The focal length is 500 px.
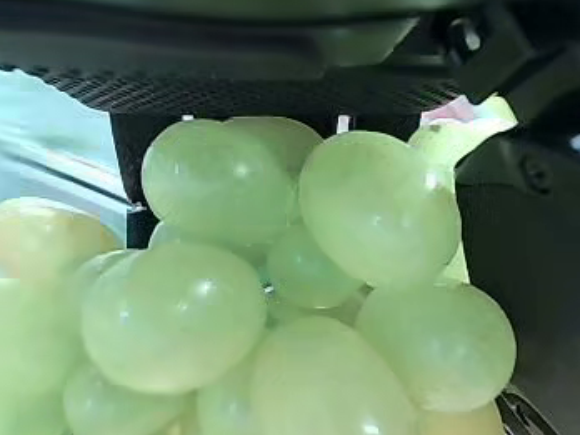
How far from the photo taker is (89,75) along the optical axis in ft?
0.242

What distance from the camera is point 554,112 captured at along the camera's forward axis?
64 mm

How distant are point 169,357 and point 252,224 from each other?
0.029 metres

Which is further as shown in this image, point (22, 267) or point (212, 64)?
point (22, 267)

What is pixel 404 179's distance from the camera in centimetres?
8.1

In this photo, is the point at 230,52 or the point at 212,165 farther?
the point at 212,165

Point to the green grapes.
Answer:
(234, 385)

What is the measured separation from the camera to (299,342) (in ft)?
0.259

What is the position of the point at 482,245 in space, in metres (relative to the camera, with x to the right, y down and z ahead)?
(0.029, 0.004, 0.076)

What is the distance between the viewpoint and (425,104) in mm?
88

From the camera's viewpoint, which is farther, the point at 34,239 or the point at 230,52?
the point at 34,239

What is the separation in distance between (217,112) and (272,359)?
0.151 ft

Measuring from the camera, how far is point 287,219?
0.093 m

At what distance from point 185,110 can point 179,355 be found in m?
0.047

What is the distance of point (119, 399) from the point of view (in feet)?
0.280

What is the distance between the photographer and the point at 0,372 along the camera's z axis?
0.082 m

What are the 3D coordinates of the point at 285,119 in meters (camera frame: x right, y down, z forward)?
(-0.001, -0.018, 0.095)
